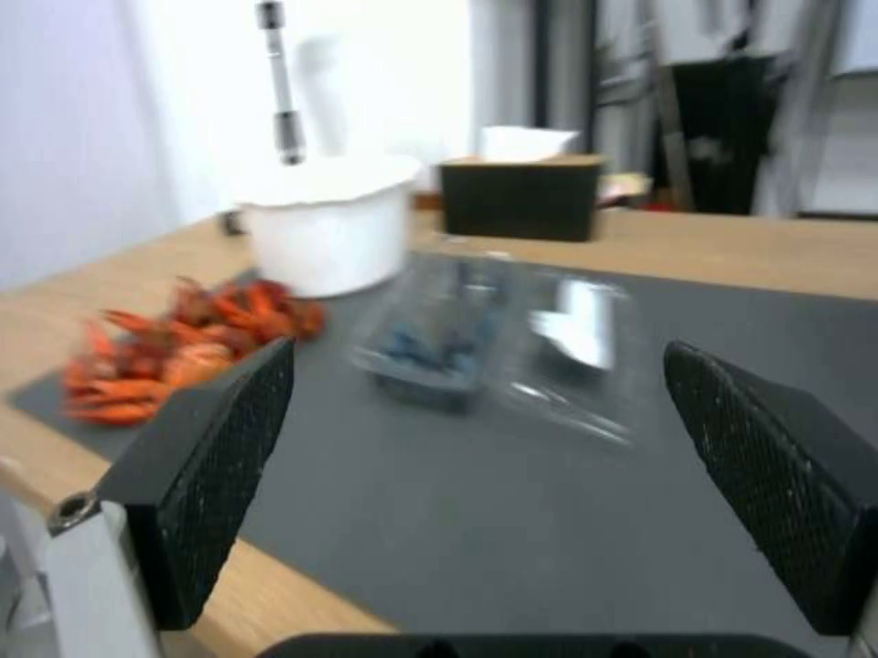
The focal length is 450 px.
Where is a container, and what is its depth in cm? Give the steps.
Location: (325, 217)
Opposite edges: (250, 232), (407, 221)
Size in pixels = sqrt((407 - 250)^2 + (232 - 221)^2) = 157 px
Real size: about 17.7 cm
Distance = focal length * real size / size in pixels = 450 * 17.7 / 157 = 50.7 cm
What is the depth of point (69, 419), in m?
0.371
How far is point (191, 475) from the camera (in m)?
0.076
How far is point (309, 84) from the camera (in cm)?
91.2
